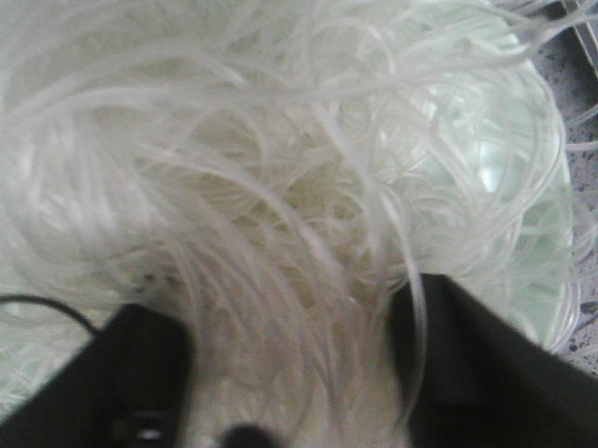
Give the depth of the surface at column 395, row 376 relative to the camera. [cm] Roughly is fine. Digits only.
11
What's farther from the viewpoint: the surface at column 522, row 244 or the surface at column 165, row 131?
surface at column 522, row 244
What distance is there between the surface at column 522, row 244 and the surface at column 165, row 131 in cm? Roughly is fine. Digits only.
11
